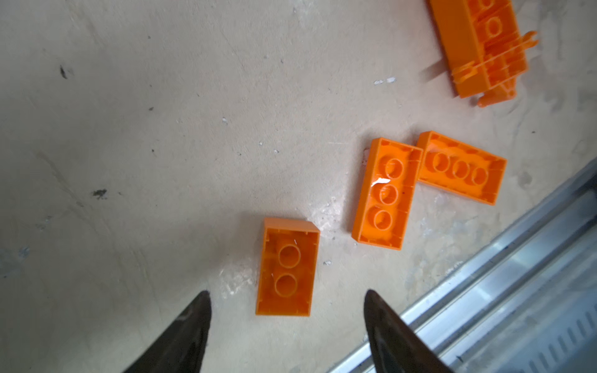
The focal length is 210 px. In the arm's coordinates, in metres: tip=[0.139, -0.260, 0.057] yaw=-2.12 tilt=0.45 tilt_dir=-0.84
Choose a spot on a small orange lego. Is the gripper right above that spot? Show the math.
Small orange lego: pixel (288, 266)
Spot straight below the gripper: (278, 272)
Error right in the image ≈ 0.005 m
Error up in the image ≈ 0.003 m
Image right, in the arm's axes = (cos(yaw), sin(yaw)) = (cos(-2.12), sin(-2.12)) = (-0.522, -0.853)
Image up, in the arm's axes = (-sin(yaw), cos(yaw)) = (0.853, -0.522)
Move = error right × image right + error up × image up = 0.005 × (-0.522, -0.853) + 0.003 × (0.853, -0.522) = (0.000, -0.006) m
New position = tip + move = (0.139, -0.260) + (0.000, -0.006) = (0.139, -0.266) m
Length of the move = √(0.000² + (-0.006)²) = 0.006 m
Lined up (within 0.02 m)? 0.006 < 0.02, so yes
